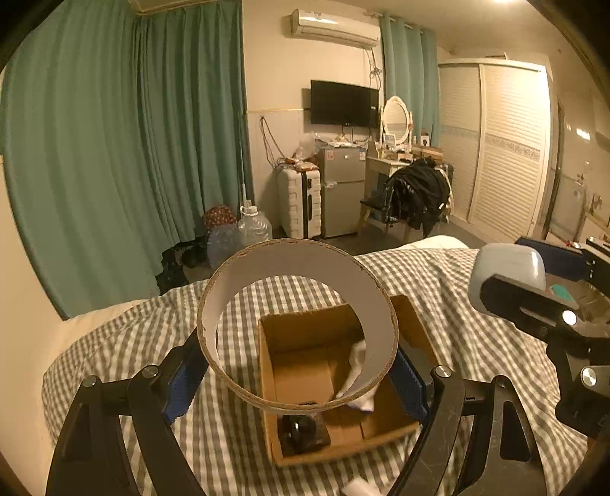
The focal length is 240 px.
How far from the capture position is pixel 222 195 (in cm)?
215.9

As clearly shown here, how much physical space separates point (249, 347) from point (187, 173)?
6.598 ft

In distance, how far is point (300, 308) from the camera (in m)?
0.44

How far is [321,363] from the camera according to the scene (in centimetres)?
35.2

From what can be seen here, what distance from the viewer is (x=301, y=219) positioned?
1904 mm

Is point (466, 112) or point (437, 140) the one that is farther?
point (437, 140)

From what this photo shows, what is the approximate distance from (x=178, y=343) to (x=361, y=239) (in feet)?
6.26

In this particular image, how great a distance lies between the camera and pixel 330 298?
0.46 meters

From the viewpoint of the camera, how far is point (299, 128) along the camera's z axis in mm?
1898

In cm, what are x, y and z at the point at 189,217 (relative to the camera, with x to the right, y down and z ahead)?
(-102.1, -41.7, 206.3)

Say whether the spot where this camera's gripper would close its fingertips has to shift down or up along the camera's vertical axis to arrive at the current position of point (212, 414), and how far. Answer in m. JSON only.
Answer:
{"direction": "down", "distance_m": 0.171}

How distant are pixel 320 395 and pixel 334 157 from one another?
1792 mm

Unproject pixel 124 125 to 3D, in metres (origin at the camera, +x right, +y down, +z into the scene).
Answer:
(-1.218, -0.963, 1.121)

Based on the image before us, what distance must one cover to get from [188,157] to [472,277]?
2.22 meters

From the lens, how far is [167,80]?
4.404 ft

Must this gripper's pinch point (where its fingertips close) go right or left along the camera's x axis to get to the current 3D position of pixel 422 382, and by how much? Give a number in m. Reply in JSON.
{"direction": "right", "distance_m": 0.044}

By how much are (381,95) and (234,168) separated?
170.8 cm

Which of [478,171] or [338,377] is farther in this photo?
[478,171]

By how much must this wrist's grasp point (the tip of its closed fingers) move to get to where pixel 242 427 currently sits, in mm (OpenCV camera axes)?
(-75, 199, 133)

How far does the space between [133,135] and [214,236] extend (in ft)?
3.69

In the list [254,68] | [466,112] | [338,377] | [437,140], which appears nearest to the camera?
[338,377]

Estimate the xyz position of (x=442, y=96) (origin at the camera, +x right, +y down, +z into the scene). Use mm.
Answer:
(1801, -2019, 1918)

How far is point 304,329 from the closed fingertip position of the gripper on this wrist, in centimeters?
21.0

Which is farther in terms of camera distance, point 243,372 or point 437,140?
point 437,140

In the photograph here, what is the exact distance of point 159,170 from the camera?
67.68 inches

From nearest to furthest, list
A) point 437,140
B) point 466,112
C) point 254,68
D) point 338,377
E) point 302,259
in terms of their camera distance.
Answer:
1. point 302,259
2. point 338,377
3. point 254,68
4. point 466,112
5. point 437,140

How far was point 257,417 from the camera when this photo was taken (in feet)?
0.92
